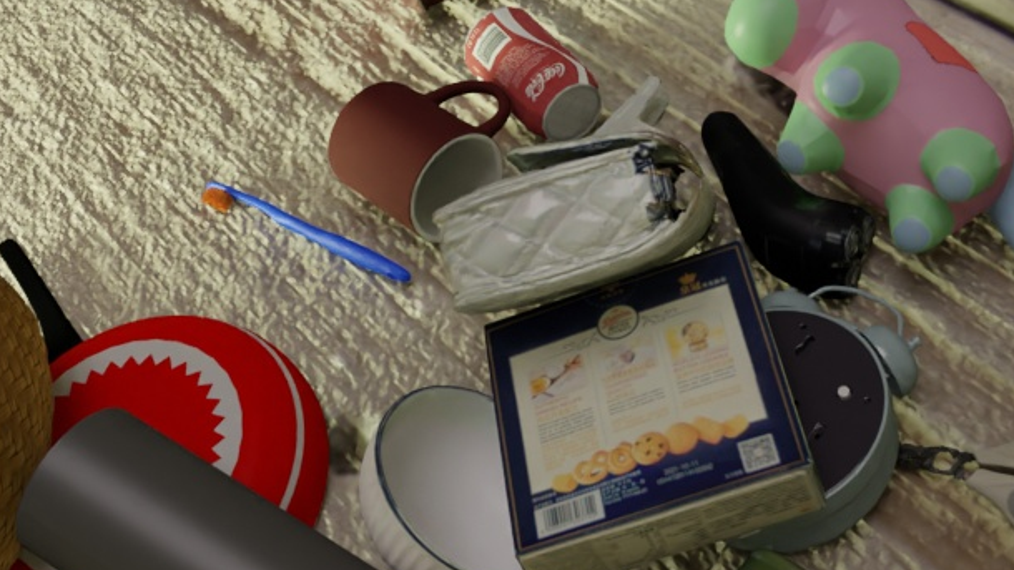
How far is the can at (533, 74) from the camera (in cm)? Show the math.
Edge pixels: (479, 18), (591, 132)
Physical span across the line of sight ≈ 10.1 cm
Apparent span = √((591 − 479)² + (132 − 18)²) = 160 px
Focal length ≈ 1530 px
Depth = focal length × physical span / apparent span = 1530 × 10.1 / 160 = 96.6 cm
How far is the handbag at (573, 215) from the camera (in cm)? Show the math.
Edge pixels: (442, 268), (705, 177)
Physical span across the line of sight ≈ 14.6 cm
Apparent span = √((705 − 442)² + (268 − 177)²) = 278 px
Depth = focal length × physical span / apparent span = 1530 × 14.6 / 278 = 80.4 cm
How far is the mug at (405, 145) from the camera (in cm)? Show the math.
Edge pixels: (327, 156), (498, 156)
Physical span across the line of sight ≈ 10.6 cm
Apparent span = 498 − 327 = 171 px
Depth = focal length × physical span / apparent span = 1530 × 10.6 / 171 = 94.8 cm
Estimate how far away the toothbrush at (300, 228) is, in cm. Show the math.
Edge pixels: (204, 190), (411, 275)
Physical span across the line of sight ≈ 14.1 cm
Apparent span = √((411 − 204)² + (275 − 190)²) = 224 px
Depth = focal length × physical span / apparent span = 1530 × 14.1 / 224 = 96.3 cm
